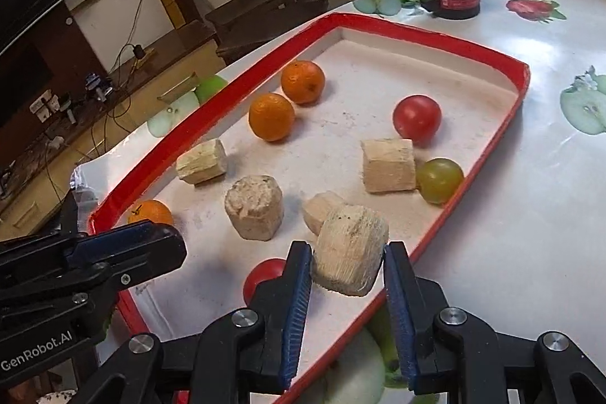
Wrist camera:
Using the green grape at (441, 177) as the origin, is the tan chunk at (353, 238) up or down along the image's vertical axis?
Down.
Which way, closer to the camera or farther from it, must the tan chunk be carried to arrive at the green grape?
Farther.
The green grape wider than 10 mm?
Yes.
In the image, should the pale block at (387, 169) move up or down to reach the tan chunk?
Down.
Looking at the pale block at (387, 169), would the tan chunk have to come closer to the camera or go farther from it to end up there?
Farther.
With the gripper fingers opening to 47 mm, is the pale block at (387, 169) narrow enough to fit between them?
Yes.
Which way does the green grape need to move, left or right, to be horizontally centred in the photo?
Left.
